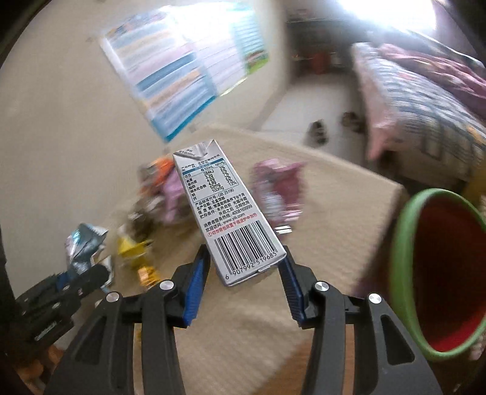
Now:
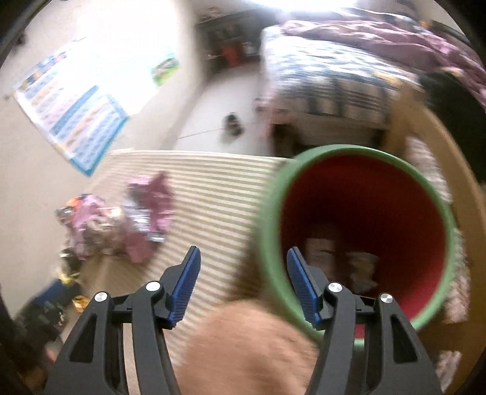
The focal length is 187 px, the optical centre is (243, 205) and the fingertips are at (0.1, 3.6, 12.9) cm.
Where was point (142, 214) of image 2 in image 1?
[274, 201]
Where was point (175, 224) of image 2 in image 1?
[303, 220]
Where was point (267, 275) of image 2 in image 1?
[400, 296]
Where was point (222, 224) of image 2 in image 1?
[352, 232]
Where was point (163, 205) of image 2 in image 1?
[292, 198]
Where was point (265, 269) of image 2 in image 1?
[399, 290]
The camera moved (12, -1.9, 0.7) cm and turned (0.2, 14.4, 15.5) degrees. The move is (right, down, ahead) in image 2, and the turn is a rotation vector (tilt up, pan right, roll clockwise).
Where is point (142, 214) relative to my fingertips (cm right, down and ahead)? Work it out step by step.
Match in image 1: (274, 201)
Lens distortion: too large to triangulate
Depth: about 23.6 cm
Right of the camera: about -14.2 cm
Down from the camera: about 1.2 cm
Offset = (right, down, depth) - fingertips = (-14.2, 1.2, 23.6) - (0.1, 3.6, 12.9) = (-14.3, -2.4, 10.7) cm
Between the fingers? no
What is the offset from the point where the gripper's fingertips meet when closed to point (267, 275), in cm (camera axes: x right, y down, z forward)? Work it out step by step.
Match in image 1: (400, 296)
Lens distortion: too large to triangulate
Depth: about 16.0 cm
Right of the camera: about 2.1 cm
Down from the camera: about 6.3 cm
Offset = (right, down, depth) - fingertips = (2.1, 6.3, 16.0) - (0.1, 3.6, 12.9) = (2.0, 2.7, 3.1) cm
Between the fingers? no
